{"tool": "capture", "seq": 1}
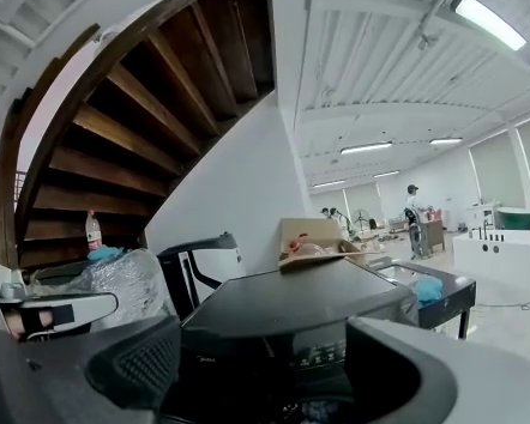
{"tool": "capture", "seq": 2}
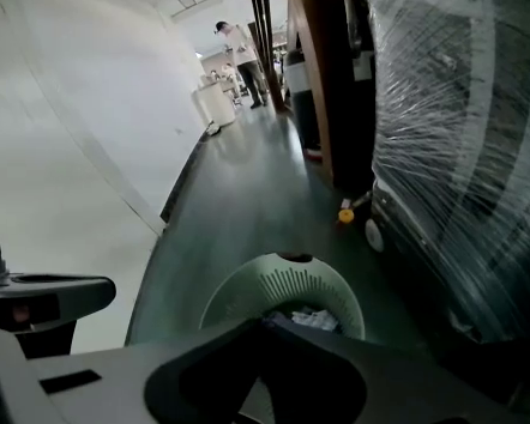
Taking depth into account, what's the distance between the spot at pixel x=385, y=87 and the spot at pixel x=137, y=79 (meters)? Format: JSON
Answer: {"answer_m": 1.99}
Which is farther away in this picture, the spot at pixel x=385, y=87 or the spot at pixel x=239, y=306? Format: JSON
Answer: {"answer": "spot at pixel x=239, y=306"}
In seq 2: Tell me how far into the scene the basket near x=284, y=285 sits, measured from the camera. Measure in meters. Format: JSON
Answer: {"answer_m": 0.50}
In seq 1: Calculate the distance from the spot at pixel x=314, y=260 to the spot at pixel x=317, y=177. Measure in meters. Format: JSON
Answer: {"answer_m": 3.84}
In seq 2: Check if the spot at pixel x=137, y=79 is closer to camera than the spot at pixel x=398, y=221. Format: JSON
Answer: {"answer": false}
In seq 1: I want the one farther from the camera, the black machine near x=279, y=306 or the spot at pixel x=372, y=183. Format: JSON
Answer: {"answer": "spot at pixel x=372, y=183"}
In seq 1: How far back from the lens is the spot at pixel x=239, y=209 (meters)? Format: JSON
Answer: {"answer_m": 1.74}
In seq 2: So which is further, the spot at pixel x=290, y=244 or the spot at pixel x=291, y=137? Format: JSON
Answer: {"answer": "spot at pixel x=291, y=137"}
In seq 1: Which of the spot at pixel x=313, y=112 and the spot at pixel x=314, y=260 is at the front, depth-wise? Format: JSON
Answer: {"answer": "spot at pixel x=314, y=260"}
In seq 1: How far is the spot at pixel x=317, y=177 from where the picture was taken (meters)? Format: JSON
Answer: {"answer_m": 4.35}
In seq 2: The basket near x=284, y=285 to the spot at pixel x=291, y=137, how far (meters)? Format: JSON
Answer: {"answer_m": 1.54}
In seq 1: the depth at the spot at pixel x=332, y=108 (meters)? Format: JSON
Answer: {"answer_m": 2.37}
